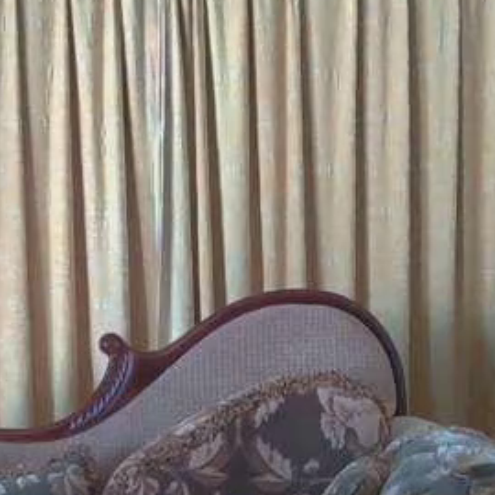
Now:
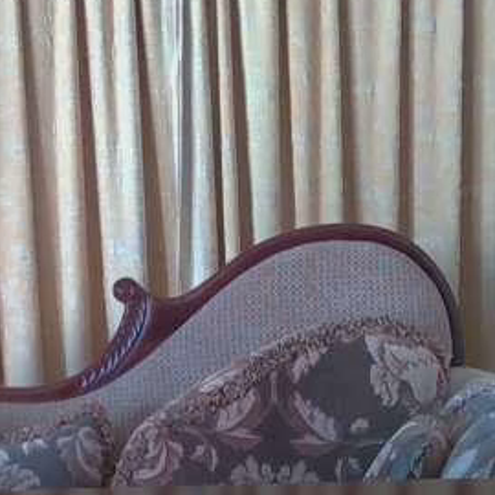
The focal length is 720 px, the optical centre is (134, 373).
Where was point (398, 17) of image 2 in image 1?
[354, 107]
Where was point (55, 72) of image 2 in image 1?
[51, 147]
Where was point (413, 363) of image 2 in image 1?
[358, 413]
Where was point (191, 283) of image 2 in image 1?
[169, 338]
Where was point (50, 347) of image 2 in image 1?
[40, 393]
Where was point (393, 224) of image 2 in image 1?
[349, 287]
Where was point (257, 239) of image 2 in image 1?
[229, 299]
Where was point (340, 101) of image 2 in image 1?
[303, 178]
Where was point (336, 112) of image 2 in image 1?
[299, 188]
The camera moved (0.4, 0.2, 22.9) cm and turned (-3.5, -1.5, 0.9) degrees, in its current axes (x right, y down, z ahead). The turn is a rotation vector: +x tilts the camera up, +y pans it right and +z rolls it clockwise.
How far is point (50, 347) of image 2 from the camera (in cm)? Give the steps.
Match in image 1: (40, 393)
Lens distortion: small
Corrected for the turn = (40, 393) rotated by (3.5, 1.5, -0.9) degrees = (59, 350)
Parallax in x = 59 - 50 = 9 px, too small to triangulate
Depth ~ 235.7 cm
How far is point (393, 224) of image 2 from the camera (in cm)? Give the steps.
Match in image 1: (349, 287)
Lens distortion: small
Corrected for the turn = (349, 287) rotated by (3.5, 1.5, -0.9) degrees = (370, 238)
Parallax in x = 370 - 393 = -23 px
Pixels from centre = 370 - 134 = 236 px
Depth = (focal length * move right - pixels from centre * move ahead) / parallax = (720 * 0.4 - 236 * 22.9) / (-23) = (288 - 5404.4) / (-23) = -5116.4 / (-23) = 222.5 cm
